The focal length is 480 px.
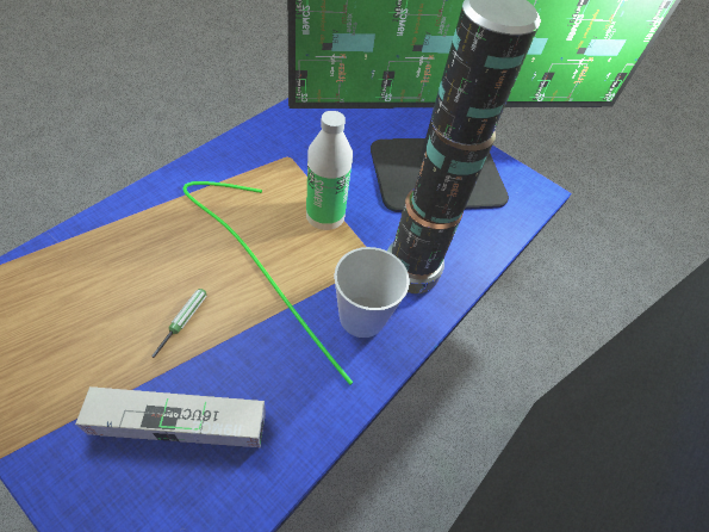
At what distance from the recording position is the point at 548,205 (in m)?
0.826

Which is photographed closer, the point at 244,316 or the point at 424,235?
the point at 424,235

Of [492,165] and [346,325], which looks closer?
[346,325]

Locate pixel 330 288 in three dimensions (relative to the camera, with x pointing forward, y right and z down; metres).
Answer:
(0.685, -0.034, 0.031)

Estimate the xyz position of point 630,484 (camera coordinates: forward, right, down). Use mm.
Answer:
(445, 258, 204)

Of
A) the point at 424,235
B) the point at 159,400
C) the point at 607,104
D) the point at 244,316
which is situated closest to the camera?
the point at 159,400

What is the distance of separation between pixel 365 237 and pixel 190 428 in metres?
0.369

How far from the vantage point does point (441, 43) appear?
0.631 meters

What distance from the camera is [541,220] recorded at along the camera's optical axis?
0.805 meters

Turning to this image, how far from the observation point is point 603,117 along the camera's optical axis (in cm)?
211.3

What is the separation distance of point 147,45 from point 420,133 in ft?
5.509

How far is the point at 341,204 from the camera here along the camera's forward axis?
709mm

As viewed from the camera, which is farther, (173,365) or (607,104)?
(607,104)

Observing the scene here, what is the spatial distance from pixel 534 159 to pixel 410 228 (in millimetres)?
1499

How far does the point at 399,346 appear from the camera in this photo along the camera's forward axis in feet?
2.110

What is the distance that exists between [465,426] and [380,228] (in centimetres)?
73.7

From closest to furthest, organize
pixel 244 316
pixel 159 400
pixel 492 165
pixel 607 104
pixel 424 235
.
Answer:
pixel 159 400, pixel 424 235, pixel 244 316, pixel 607 104, pixel 492 165

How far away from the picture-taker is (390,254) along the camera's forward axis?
1.986ft

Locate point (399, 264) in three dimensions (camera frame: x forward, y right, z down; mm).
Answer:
(600, 57, -2)

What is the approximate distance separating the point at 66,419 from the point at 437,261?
19.11 inches

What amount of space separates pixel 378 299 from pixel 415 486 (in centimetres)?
70.1

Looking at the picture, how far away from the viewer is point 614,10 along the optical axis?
2.061 ft

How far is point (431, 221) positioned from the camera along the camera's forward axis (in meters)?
0.576
